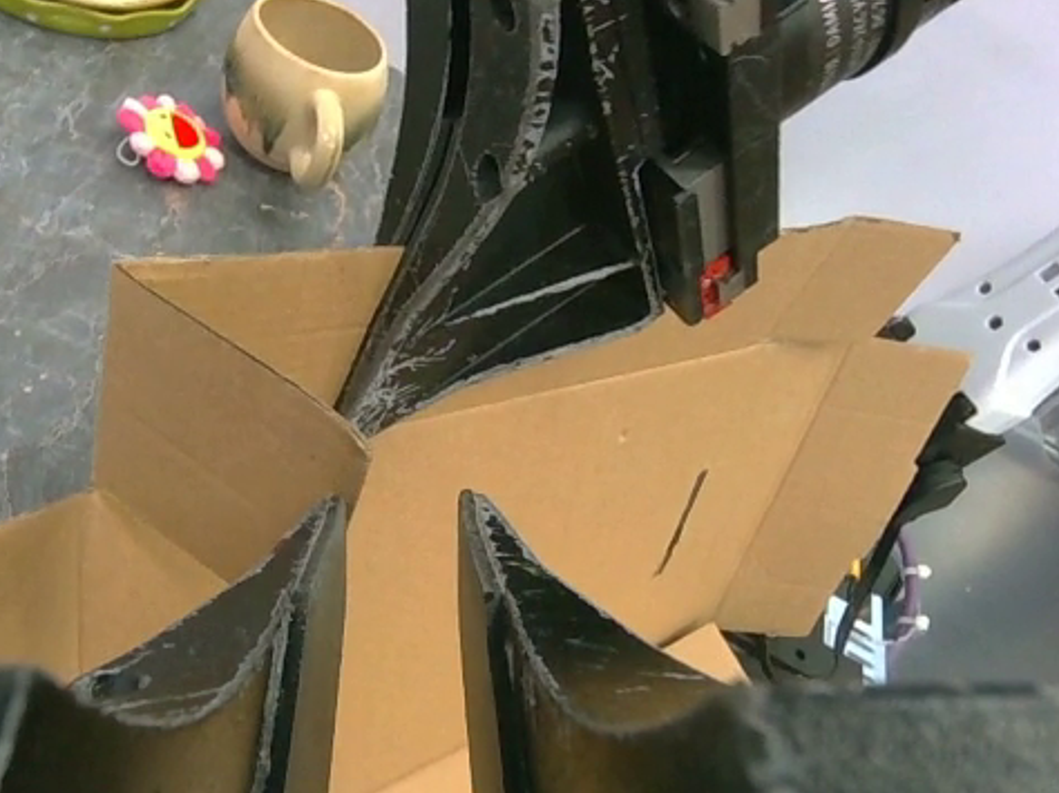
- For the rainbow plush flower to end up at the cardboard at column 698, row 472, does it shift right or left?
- Right
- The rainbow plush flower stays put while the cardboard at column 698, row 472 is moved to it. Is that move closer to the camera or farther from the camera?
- Farther
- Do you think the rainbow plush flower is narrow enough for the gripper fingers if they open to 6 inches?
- Yes
